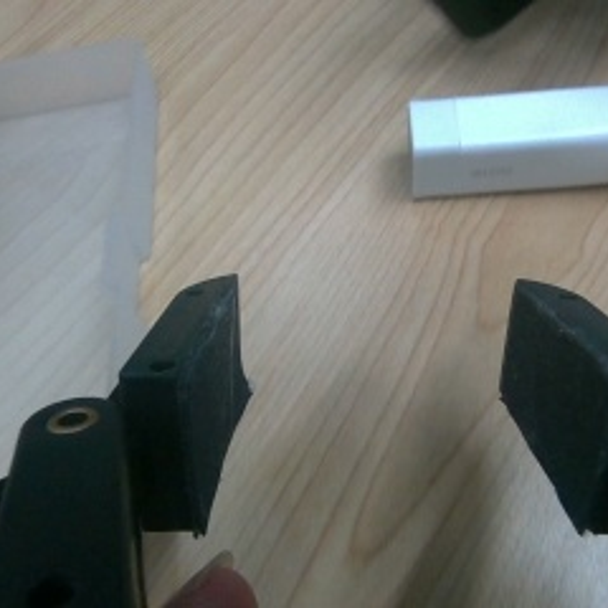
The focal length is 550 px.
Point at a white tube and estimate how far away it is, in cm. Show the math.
Location: (596, 135)
Opposite edges: (598, 87), (607, 183)
Size in the image = √((607 − 598)² + (183 − 87)²) = 96 px
Actual size ≈ 2.4 cm
Depth = focal length × actual size / size in the image = 550 × 2.4 / 96 = 13.8 cm
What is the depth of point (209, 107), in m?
0.184
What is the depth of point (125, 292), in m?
0.147
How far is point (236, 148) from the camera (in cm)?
17.3
